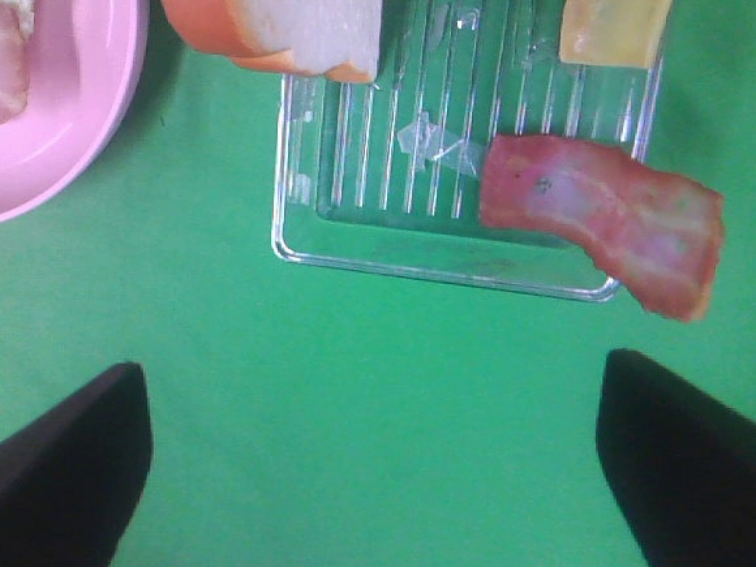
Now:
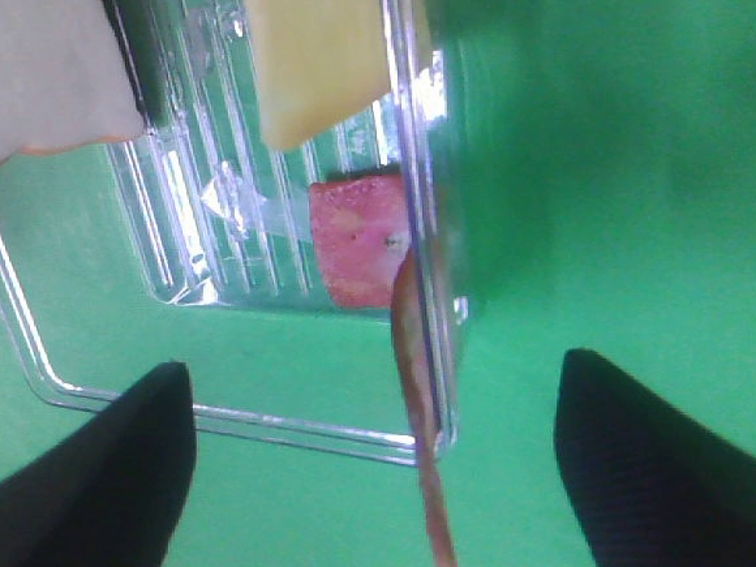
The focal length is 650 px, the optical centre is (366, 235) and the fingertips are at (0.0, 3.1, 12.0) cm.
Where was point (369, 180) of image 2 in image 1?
[543, 137]
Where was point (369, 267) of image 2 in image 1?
[518, 199]
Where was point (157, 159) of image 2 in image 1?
[367, 103]
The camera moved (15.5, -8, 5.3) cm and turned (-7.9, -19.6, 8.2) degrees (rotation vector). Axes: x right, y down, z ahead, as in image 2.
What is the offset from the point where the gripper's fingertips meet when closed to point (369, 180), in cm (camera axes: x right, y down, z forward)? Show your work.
Match in image 1: (543, 137)
Lens distortion: small
Without the rotation = (543, 137) rotated by (7.9, 19.6, -8.2) degrees = (803, -32)
Shift in x = 803 - 369 = 434 px
Pixels from centre = 803 - 366 = 437 px
Depth = (focal length · move right - pixels from centre · move ahead) / shift = (650 · 15.5 - 437 · 5.3) / 434 = (10075 - 2316.1) / 434 = 7758.9 / 434 = 17.9 cm
Right of the camera = (x - centre x) · depth / focal length = (369 - 366) · 17.9 / 650 = 0.1 cm
Down from the camera = (y - centre y) · depth / focal length = (180 - 235) · 17.9 / 650 = -1.5 cm
From the fingertips = (right, down, depth) - fingertips = (0.1, -1.5, 17.9) - (0.0, 3.1, 12.0) = (0.1, -4.6, 5.9) cm
Between the fingers? no
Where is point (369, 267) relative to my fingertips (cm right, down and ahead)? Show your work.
Match in image 1: (518, 199)
Lens distortion: small
Without the rotation = (518, 199) rotated by (7.9, 19.6, -8.2) degrees = (775, 51)
Shift in x = 775 - 369 = 406 px
Pixels from centre = 775 - 366 = 409 px
Depth = (focal length · move right - pixels from centre · move ahead) / shift = (650 · 15.5 - 409 · 5.3) / 406 = (10075 - 2167.7) / 406 = 7907.3 / 406 = 19.5 cm
Right of the camera = (x - centre x) · depth / focal length = (369 - 366) · 19.5 / 650 = 0.1 cm
Down from the camera = (y - centre y) · depth / focal length = (267 - 235) · 19.5 / 650 = 1.0 cm
From the fingertips = (right, down, depth) - fingertips = (0.1, 1.0, 19.5) - (0.0, 3.1, 12.0) = (0.1, -2.1, 7.5) cm
Between the fingers? no
